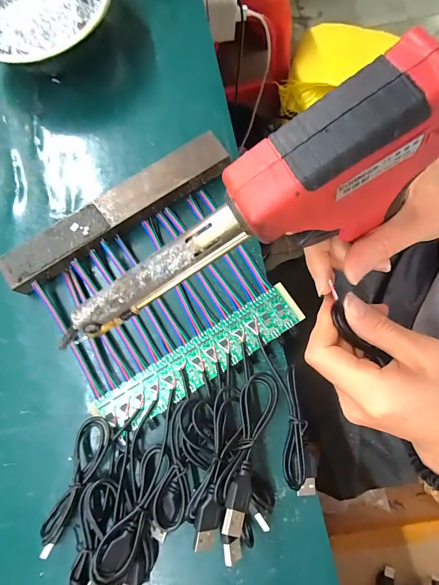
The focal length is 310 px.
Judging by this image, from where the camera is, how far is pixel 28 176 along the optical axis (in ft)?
0.898

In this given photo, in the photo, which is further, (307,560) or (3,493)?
(3,493)

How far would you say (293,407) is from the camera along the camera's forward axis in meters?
0.201

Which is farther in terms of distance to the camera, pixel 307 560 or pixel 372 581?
pixel 372 581

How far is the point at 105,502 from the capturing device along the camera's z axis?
0.674ft

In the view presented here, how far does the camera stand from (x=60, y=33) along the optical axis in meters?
0.288

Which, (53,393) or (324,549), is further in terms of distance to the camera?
(53,393)

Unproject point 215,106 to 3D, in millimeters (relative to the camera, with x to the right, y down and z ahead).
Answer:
(-2, -156, 278)

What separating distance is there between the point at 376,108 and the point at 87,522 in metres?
0.272

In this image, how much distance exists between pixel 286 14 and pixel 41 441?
3.802 ft

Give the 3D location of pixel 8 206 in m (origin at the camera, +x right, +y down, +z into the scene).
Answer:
(-0.172, -0.068, 0.268)

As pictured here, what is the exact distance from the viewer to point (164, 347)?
0.761 feet

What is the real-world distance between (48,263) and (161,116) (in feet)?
0.518

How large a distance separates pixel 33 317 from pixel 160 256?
0.554 ft

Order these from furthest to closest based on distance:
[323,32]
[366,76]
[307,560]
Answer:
[323,32]
[307,560]
[366,76]

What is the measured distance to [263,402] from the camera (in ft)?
0.710

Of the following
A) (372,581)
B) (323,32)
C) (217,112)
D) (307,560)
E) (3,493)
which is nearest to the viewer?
(307,560)

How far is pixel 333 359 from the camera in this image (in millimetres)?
168

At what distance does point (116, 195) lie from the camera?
0.244 m

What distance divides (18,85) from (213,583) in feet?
1.394

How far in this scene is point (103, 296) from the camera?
0.448ft

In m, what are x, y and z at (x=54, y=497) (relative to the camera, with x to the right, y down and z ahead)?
(-0.113, 0.142, 0.210)

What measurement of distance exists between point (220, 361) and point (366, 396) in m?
0.101
